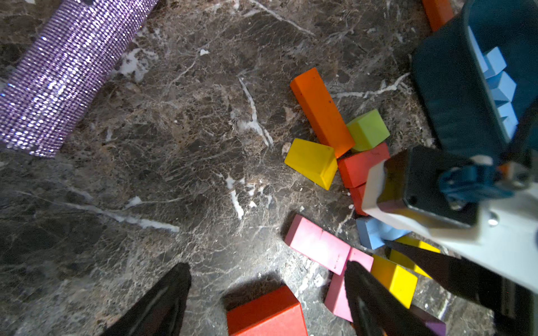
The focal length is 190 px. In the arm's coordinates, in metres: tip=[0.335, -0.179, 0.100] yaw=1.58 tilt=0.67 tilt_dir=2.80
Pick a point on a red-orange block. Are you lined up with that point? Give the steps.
Red-orange block: pixel (265, 315)
Spot straight below the gripper: (241, 235)
Gap right in the image ≈ 0.017 m
Gap up in the image ≈ -0.052 m
Image right, in the arm's axes = (cos(yaw), sin(yaw)) = (cos(1.58), sin(1.58)) = (-0.009, 1.000)
Image up, in the arm's axes = (-sin(yaw), cos(yaw)) = (-1.000, -0.009)
Move = gap right * image right + gap up * image up = 0.017 * (-0.009, 1.000) + (-0.052) * (-1.000, -0.009) = (0.052, 0.017) m
Goal = tip + move = (0.335, -0.179) + (0.052, 0.017) = (0.387, -0.162) m
Length of the move = sqrt(0.052^2 + 0.017^2) = 0.055 m
Lined up (within 0.02 m)? 0.055 >= 0.02, so no
